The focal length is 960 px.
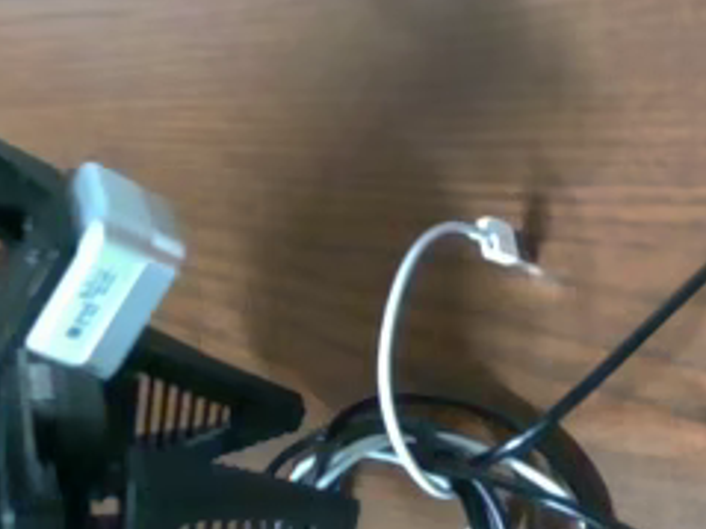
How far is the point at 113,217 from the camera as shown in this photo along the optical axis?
230 mm

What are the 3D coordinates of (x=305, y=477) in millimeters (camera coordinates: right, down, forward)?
(-17, 79, 351)

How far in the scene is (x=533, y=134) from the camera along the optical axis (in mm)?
349

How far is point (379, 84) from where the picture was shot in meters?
0.403

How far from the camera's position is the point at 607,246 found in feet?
1.046

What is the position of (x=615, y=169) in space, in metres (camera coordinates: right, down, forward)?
(0.089, -0.032, 0.324)

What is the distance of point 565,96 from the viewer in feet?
1.131

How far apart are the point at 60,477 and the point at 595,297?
17.6cm

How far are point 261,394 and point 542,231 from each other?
0.369ft

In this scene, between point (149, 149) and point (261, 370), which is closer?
point (261, 370)

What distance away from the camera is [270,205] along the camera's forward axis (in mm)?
424

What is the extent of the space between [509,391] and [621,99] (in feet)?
0.353

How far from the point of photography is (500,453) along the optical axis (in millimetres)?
309

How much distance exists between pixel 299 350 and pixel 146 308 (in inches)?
6.15

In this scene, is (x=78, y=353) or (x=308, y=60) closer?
(x=78, y=353)

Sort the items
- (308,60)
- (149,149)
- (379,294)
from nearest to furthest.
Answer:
(379,294)
(308,60)
(149,149)

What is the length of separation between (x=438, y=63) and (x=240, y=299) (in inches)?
5.15

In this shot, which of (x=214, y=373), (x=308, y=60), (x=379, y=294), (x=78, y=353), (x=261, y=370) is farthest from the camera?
(x=308, y=60)

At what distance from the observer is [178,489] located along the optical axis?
0.245m

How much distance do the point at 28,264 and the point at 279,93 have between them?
21.7 centimetres

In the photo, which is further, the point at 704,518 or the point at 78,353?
the point at 704,518

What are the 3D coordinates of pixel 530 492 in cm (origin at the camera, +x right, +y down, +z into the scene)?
(5.7, 7.3, 30.0)

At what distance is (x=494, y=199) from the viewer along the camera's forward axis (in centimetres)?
35.2
